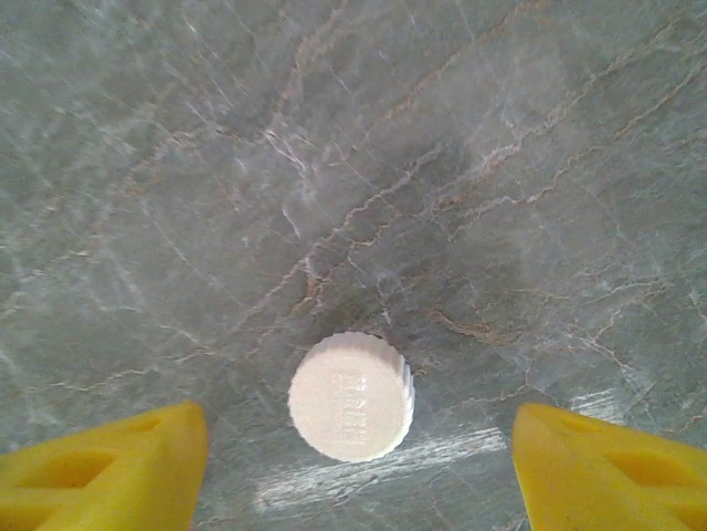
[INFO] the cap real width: 4 cm
